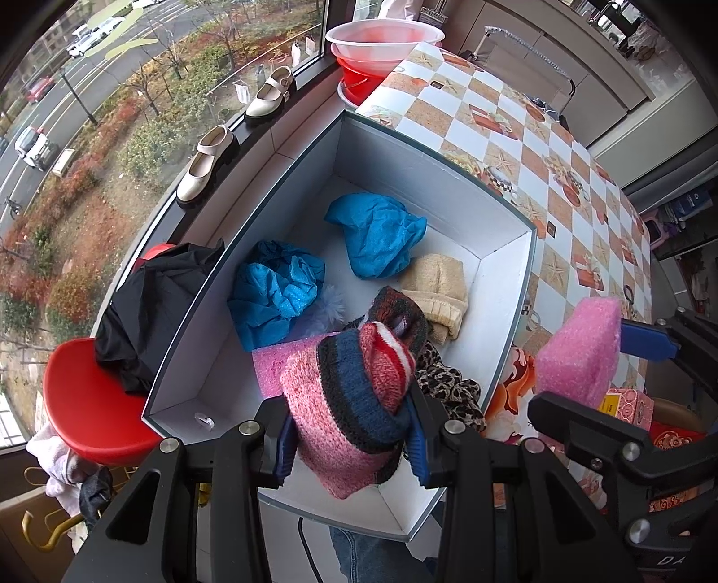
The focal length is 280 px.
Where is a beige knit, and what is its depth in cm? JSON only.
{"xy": [432, 280], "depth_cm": 24.8}
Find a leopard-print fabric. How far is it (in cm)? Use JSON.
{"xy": [439, 381], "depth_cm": 18.1}
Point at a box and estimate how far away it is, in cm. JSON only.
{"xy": [205, 375], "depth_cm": 22.7}
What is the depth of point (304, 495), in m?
0.161
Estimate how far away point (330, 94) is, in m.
0.933
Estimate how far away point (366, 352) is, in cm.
9.2
